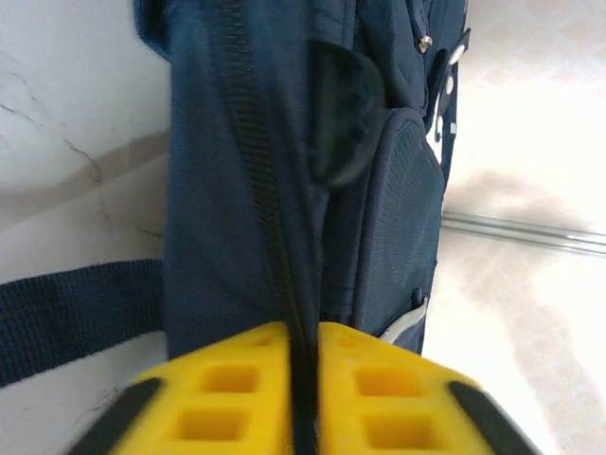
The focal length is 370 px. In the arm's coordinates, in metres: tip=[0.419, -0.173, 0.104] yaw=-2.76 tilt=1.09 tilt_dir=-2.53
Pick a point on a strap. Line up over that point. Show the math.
Strap: at (60, 318)
Going straight down, the gripper lands at: (223, 313)
Gap right in the picture ≈ -0.018 m
Gap up in the picture ≈ -0.008 m
Picture right, in the arm's axes = (cos(yaw), sin(yaw)) = (cos(-2.76), sin(-2.76)) = (-0.928, -0.372)
Picture up, in the arm's axes = (-sin(yaw), cos(yaw)) = (0.372, -0.928)
Move = gap right × picture right + gap up × picture up = -0.018 × (-0.928, -0.372) + (-0.008) × (0.372, -0.928) = (0.014, 0.014) m
Target = tip + move = (0.419, -0.173) + (0.014, 0.014) = (0.433, -0.159) m
Length of the move = √(0.014² + 0.014²) = 0.01980 m
Already lined up (within 0.02 m)? 0.01980 < 0.02, so yes
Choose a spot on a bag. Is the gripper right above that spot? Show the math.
Bag: at (285, 253)
Going straight down, the gripper lands at: (223, 313)
Gap right in the picture ≈ -0.009 m (as if seen from straight overhead; perspective puts the point's pixel right of the landing spot)
Gap up in the picture ≈ 0.027 m
Picture right, in the arm's axes = (cos(yaw), sin(yaw)) = (cos(-2.76), sin(-2.76)) = (-0.928, -0.372)
Picture up, in the arm's axes = (-sin(yaw), cos(yaw)) = (0.372, -0.928)
Move = gap right × picture right + gap up × picture up = -0.009 × (-0.928, -0.372) + 0.027 × (0.372, -0.928) = (0.018, -0.022) m
Target = tip + move = (0.419, -0.173) + (0.018, -0.022) = (0.437, -0.195) m
Length of the move = √(0.018² + (-0.022)²) = 0.028 m
Lined up (within 0.02 m)? 0.028 ≥ 0.02, so no
